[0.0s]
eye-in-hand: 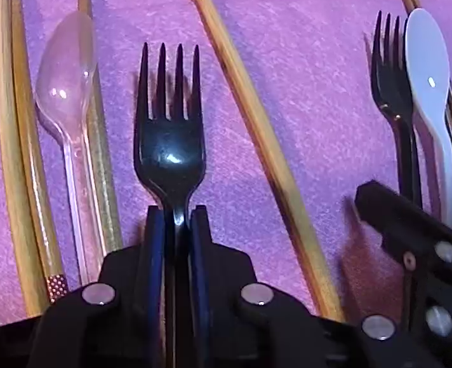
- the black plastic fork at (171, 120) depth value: 5.4 inches
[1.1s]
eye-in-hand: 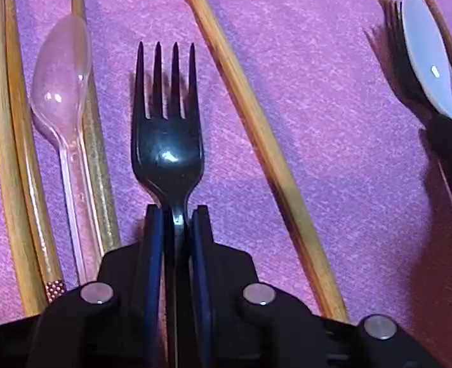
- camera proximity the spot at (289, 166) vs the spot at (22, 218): the spot at (22, 218)
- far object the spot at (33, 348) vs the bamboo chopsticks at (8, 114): the bamboo chopsticks at (8, 114)
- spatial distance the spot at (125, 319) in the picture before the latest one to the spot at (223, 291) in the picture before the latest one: 0.9 inches
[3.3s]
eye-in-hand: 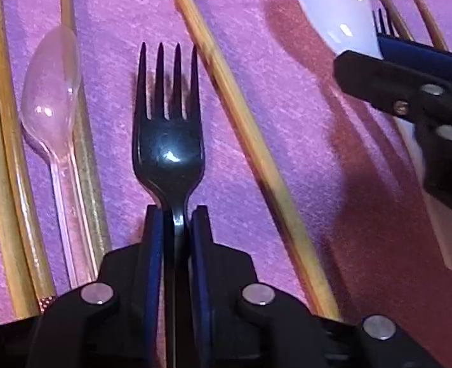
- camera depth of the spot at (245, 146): 5.8 inches
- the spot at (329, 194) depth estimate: 6.1 inches
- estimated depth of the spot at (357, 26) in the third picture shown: 6.0 inches
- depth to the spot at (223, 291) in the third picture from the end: 3.4 inches
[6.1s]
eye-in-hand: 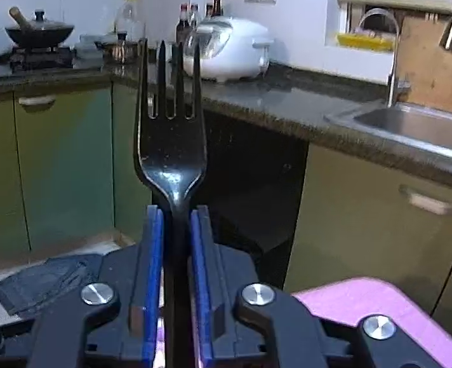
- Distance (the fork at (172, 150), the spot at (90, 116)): 54.7 inches
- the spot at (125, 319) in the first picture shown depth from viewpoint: 3.1 inches
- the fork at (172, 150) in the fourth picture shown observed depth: 5.2 inches
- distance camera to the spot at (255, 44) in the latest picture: 50.3 inches
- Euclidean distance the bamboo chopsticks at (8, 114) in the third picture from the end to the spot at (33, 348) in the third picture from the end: 3.6 inches
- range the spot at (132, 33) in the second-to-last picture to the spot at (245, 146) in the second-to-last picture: 2.5 inches
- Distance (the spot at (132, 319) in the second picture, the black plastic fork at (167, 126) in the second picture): 3.0 inches
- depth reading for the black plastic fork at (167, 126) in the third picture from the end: 5.4 inches
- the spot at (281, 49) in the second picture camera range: 6.4 inches
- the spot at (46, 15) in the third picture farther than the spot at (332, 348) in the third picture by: 2.4 inches
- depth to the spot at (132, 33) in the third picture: 5.7 inches
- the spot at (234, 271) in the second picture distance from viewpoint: 3.7 inches
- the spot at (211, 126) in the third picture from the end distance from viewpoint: 5.7 inches
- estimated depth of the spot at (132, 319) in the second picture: 3.1 inches
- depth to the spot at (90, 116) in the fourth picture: 55.4 inches
